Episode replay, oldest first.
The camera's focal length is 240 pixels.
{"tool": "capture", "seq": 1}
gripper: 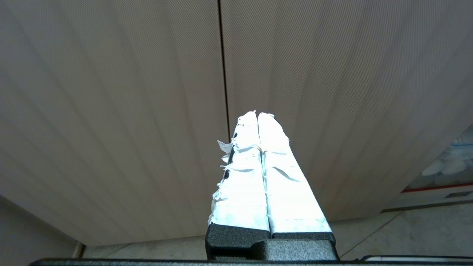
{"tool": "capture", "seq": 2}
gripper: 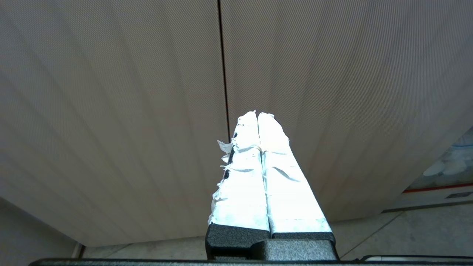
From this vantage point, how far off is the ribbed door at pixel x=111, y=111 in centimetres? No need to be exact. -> Around 31 centimeters
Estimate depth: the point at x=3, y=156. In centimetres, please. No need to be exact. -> Around 35 centimeters
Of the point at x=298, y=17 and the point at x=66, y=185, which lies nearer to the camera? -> The point at x=298, y=17
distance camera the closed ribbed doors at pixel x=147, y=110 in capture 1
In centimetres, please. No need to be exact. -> Around 32 centimeters
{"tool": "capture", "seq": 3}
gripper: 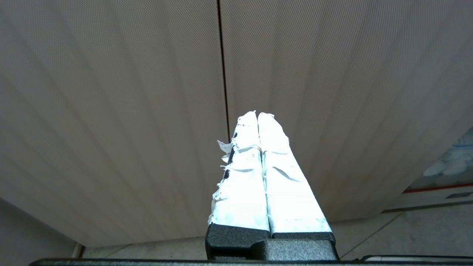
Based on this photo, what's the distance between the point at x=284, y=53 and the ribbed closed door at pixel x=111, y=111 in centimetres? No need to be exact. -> Around 22 centimeters
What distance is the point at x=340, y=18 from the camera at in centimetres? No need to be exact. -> Around 24 centimeters
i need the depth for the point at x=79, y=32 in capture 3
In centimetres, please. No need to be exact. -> Around 23 centimeters
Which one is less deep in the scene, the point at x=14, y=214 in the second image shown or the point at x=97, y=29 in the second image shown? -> The point at x=97, y=29 in the second image shown
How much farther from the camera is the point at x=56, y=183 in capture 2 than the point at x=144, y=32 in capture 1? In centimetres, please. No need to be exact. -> 18 centimeters
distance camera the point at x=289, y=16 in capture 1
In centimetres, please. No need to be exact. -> Around 24 centimeters
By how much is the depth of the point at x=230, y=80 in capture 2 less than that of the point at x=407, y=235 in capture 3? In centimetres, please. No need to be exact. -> 45 centimeters
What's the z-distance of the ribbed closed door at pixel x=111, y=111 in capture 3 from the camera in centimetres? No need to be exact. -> Around 30 centimeters
